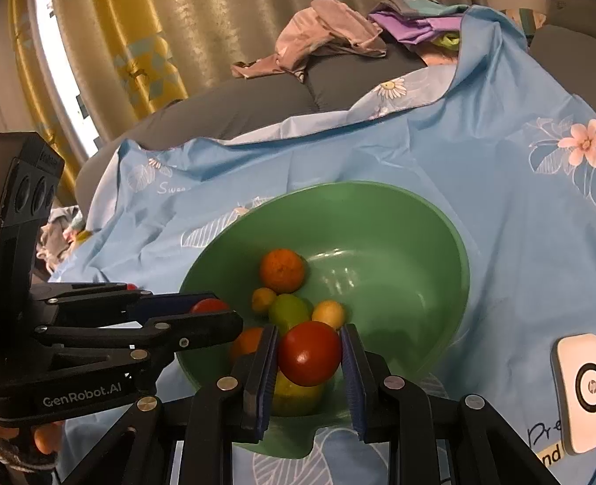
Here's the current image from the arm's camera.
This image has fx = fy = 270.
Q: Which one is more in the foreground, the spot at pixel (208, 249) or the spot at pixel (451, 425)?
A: the spot at pixel (451, 425)
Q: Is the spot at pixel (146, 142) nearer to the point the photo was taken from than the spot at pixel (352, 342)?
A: no
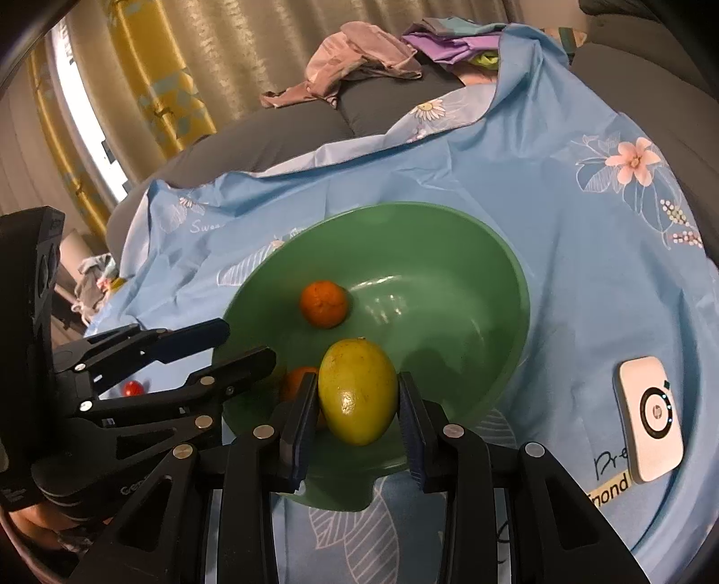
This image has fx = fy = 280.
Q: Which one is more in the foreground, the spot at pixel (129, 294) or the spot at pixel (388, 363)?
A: the spot at pixel (388, 363)
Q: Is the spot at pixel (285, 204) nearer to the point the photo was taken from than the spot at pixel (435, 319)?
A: no
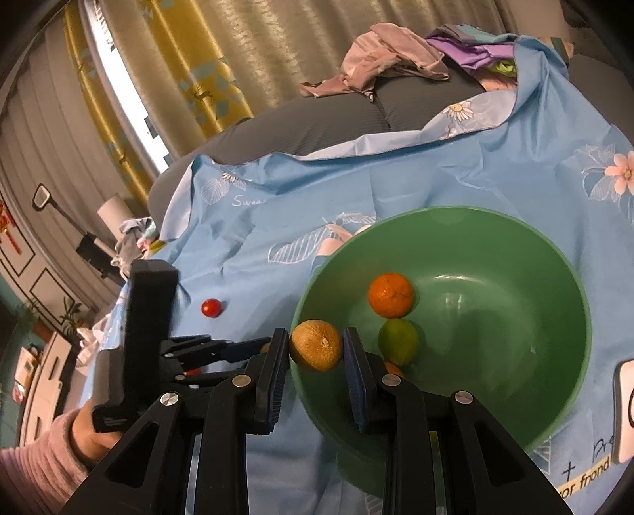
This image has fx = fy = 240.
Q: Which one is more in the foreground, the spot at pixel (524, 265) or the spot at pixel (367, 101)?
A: the spot at pixel (524, 265)
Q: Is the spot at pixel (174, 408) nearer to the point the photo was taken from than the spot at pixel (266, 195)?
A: yes
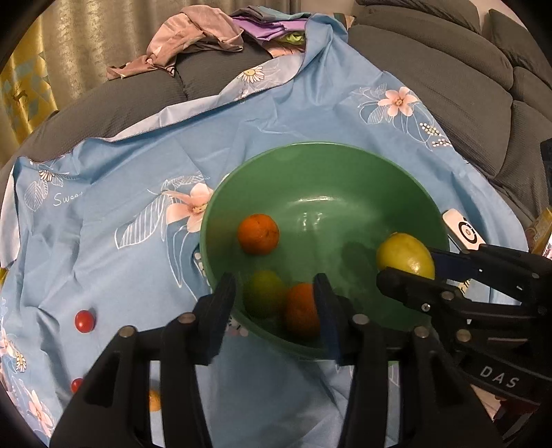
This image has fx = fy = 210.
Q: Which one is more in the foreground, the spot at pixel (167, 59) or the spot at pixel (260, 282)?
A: the spot at pixel (260, 282)
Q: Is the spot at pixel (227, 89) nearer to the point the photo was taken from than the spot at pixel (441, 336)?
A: no
